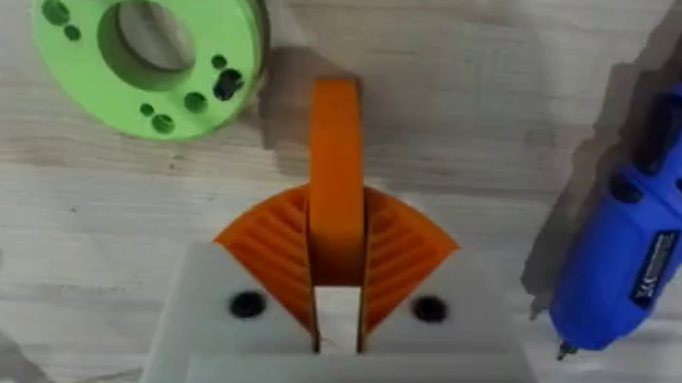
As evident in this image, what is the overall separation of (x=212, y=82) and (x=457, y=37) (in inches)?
4.12

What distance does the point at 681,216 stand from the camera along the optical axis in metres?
0.219

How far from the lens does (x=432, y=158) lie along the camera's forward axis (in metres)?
0.249

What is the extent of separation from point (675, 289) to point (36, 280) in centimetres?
39.1

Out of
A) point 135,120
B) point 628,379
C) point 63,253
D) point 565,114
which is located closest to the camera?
point 135,120

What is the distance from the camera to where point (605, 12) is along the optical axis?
206mm

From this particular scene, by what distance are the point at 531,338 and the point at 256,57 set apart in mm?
264

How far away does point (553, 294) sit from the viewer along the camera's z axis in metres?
0.284

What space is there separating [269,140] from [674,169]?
17.7cm

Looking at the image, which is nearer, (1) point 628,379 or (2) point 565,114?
(2) point 565,114

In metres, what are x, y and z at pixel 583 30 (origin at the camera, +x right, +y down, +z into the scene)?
(0.102, -0.068, 0.210)

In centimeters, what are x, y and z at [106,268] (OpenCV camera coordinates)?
(-14.1, 4.6, 29.6)

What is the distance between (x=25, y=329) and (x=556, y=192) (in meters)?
0.345

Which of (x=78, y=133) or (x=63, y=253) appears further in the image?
(x=63, y=253)

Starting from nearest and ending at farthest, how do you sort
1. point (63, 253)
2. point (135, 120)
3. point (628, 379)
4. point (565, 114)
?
1. point (135, 120)
2. point (565, 114)
3. point (63, 253)
4. point (628, 379)

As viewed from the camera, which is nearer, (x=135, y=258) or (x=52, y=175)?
(x=52, y=175)

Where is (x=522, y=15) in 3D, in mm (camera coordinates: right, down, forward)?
(75, -73, 206)

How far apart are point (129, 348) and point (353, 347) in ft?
0.510

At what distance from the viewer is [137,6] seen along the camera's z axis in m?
0.199

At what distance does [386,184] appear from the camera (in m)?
0.258

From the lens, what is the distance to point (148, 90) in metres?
0.203

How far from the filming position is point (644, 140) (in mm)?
217

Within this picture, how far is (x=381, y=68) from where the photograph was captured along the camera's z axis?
220mm
